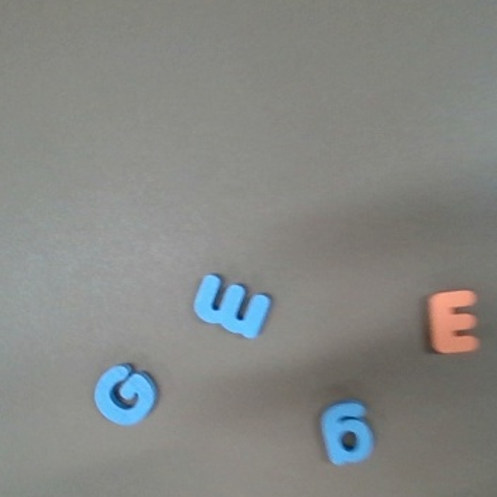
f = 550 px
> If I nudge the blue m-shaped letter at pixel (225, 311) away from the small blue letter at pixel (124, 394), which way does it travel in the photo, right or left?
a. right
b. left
a. right
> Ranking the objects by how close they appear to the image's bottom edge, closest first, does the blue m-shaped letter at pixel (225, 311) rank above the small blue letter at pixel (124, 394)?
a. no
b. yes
a. no
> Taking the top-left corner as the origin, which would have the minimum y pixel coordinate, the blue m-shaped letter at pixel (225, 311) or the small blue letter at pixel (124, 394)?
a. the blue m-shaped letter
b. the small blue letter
a. the blue m-shaped letter
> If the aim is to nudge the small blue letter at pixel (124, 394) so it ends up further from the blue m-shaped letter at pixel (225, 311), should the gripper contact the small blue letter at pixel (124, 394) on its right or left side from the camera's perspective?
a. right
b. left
a. right
